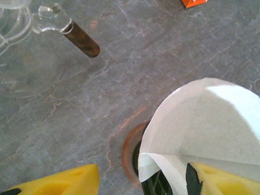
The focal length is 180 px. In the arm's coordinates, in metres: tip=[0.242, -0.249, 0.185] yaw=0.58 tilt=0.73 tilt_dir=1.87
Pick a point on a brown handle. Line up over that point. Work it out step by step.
Brown handle: pixel (82, 40)
Going straight down, the gripper lands at: (115, 158)
Error right in the picture ~ -0.051 m
Error up in the picture ~ 0.146 m
Picture right, in the arm's axes = (cos(yaw), sin(yaw)) = (cos(0.58), sin(0.58)) = (0.836, 0.548)
Picture up, in the arm's axes = (-sin(yaw), cos(yaw)) = (-0.548, 0.836)
Move = error right * picture right + error up * picture up = -0.051 * (0.836, 0.548) + 0.146 * (-0.548, 0.836) = (-0.123, 0.094) m
Goal = tip + move = (0.242, -0.249) + (-0.123, 0.094) = (0.119, -0.155) m
Distance to move = sqrt((-0.123)**2 + 0.094**2) = 0.155 m
Lined up before moving (within 0.02 m)? 0.155 >= 0.02, so no
